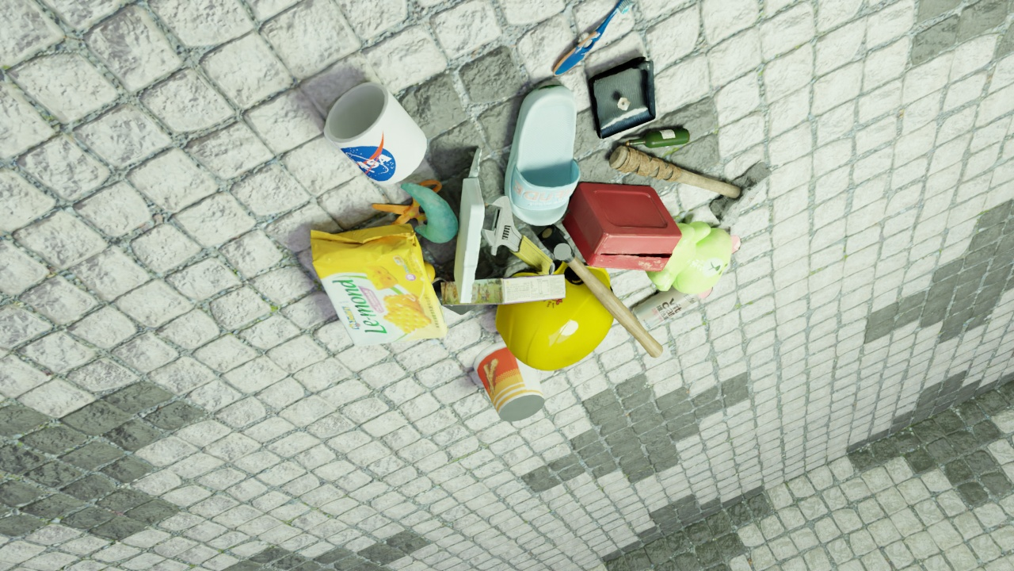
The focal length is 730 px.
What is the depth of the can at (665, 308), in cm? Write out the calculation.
Edges: (645, 326), (708, 290)
Actual size across the line of sight ≈ 14.6 cm
Apparent size = √((708 - 645)² + (326 - 290)²) = 73 px
Distance = focal length · actual size / apparent size = 730 · 14.6 / 73 = 146.0 cm
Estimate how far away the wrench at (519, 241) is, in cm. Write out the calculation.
Edges: (495, 199), (548, 274)
Actual size across the line of sight ≈ 14.4 cm
Apparent size = √((548 - 495)² + (274 - 199)²) = 92 px
Distance = focal length · actual size / apparent size = 730 · 14.4 / 92 = 114.3 cm
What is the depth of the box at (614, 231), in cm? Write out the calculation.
Edges: (563, 225), (677, 225)
Actual size across the line of sight ≈ 18.3 cm
Apparent size = 677 - 563 = 114 px
Distance = focal length · actual size / apparent size = 730 · 18.3 / 114 = 117.2 cm
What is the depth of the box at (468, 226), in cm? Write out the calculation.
Edges: (478, 148), (462, 304)
Actual size across the line of sight ≈ 22.8 cm
Apparent size = √((478 - 462)² + (304 - 148)²) = 157 px
Distance = focal length · actual size / apparent size = 730 · 22.8 / 157 = 106.0 cm
